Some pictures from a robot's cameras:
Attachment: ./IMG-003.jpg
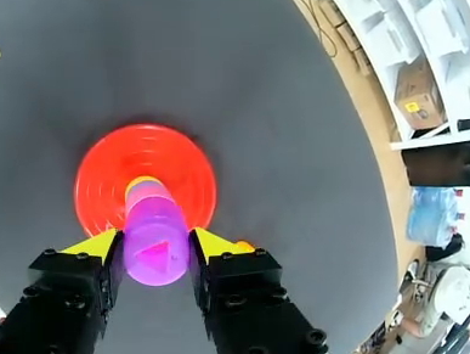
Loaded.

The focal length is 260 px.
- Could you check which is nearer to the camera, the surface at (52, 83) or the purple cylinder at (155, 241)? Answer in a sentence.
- In the comparison between the surface at (52, 83) and the purple cylinder at (155, 241), the closer to the camera is the purple cylinder at (155, 241).
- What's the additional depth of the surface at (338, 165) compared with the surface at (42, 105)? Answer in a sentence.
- With the surface at (42, 105) set to zero depth, the surface at (338, 165) sits at 0.170 m.
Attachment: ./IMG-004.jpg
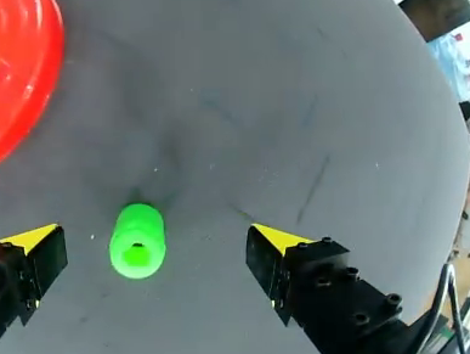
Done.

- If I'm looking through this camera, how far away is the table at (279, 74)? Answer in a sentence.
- Along the camera's viewing axis, the table at (279, 74) is 0.182 m out.
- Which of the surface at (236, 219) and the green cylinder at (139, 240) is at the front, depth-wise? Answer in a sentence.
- In this photo, of the surface at (236, 219) and the green cylinder at (139, 240), the one closer to the camera is the green cylinder at (139, 240).
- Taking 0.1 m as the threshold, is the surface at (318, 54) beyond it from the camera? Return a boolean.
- True
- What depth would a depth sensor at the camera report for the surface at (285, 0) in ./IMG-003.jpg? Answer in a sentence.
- The estimated depth of the surface at (285, 0) in ./IMG-003.jpg from the camera is 0.371 m.
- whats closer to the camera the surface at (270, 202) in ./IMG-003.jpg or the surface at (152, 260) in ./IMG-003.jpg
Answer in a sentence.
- Of the surface at (270, 202) in ./IMG-003.jpg and the surface at (152, 260) in ./IMG-003.jpg, nearest the camera position is the surface at (152, 260) in ./IMG-003.jpg.
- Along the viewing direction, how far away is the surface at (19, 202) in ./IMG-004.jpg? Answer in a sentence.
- The estimated depth of the surface at (19, 202) in ./IMG-004.jpg from the camera is 0.124 m.
